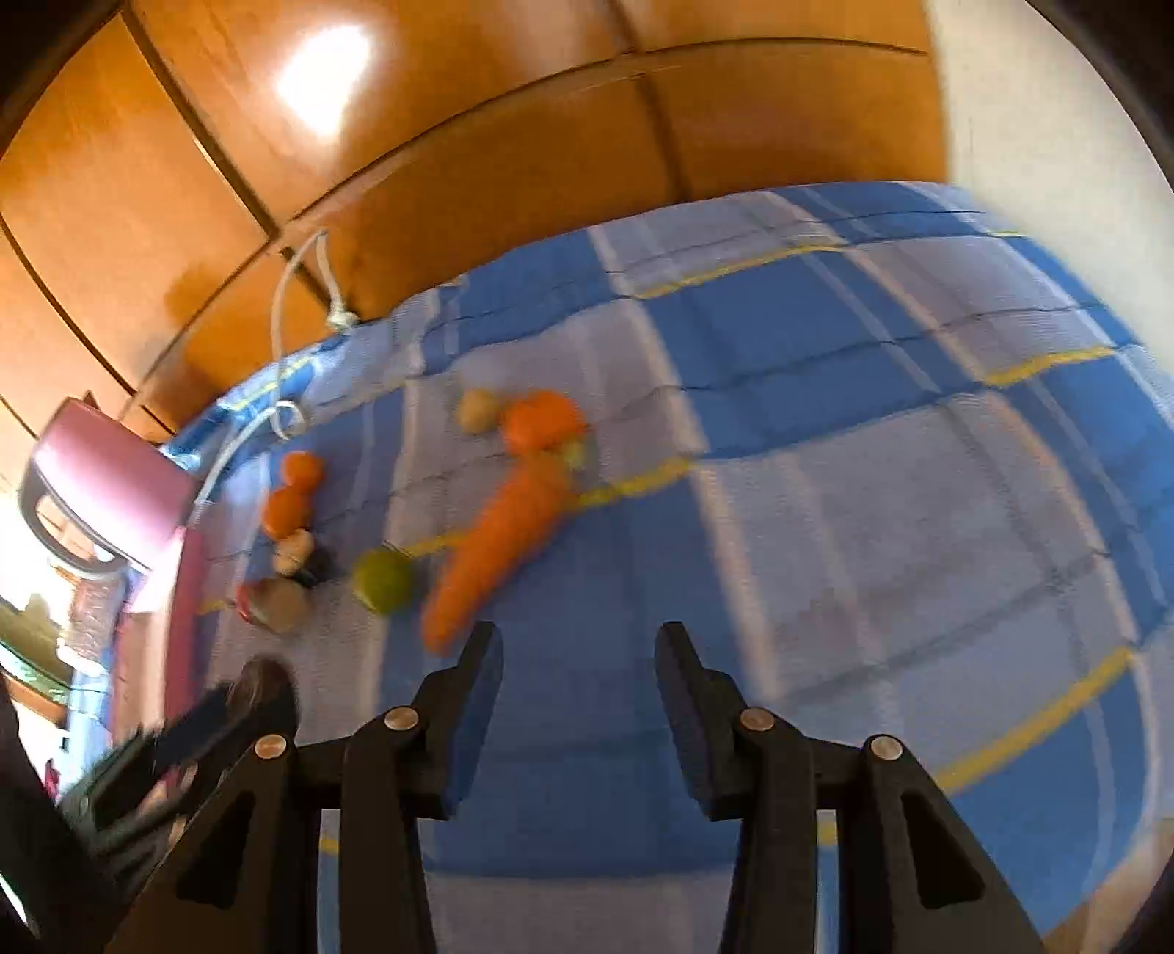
the smooth tapered orange carrot at [527, 508] measured width: 1.1 in
the smooth tapered orange carrot at [527, 508] measured length: 3.9 in
the small orange fruit at [303, 468]/the smooth tapered orange carrot at [527, 508] closer to camera: the smooth tapered orange carrot
spatial distance the smooth tapered orange carrot at [527, 508] to the green round fruit at [381, 577]: 3.1 in
